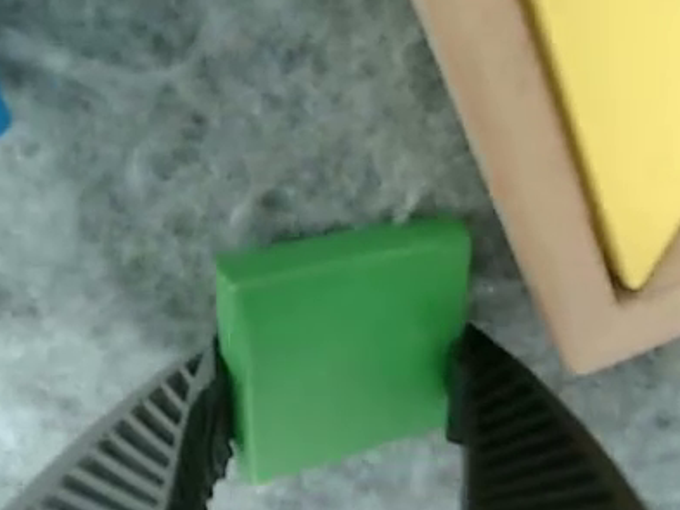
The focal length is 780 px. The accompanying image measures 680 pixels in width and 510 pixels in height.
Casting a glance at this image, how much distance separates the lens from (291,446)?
4.61 inches

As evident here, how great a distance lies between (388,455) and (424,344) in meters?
0.03

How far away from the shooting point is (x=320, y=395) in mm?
114

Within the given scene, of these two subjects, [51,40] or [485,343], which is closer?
[51,40]

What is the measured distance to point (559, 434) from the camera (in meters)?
0.10

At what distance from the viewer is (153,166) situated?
0.11m

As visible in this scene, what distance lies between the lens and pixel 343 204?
0.362 feet

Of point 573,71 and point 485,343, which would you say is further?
point 485,343

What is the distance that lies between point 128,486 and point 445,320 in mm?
50

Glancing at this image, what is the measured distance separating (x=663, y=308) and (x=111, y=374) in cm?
8.3

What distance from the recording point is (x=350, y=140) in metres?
0.11

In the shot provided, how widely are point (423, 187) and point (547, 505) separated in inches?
1.78

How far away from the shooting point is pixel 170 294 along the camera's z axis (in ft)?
0.38

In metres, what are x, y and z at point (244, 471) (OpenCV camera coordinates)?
(-0.015, 0.033, 0.119)

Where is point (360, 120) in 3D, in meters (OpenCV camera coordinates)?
(0.003, -0.018, 0.105)

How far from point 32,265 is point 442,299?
0.194ft

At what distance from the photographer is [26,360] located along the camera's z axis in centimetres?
11.9

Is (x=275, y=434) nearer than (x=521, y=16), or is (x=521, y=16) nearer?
(x=521, y=16)

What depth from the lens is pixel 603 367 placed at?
117 mm

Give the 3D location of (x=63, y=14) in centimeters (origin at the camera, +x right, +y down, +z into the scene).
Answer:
(-3.4, -2.9, 9.5)

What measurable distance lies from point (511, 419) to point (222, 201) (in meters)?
0.05
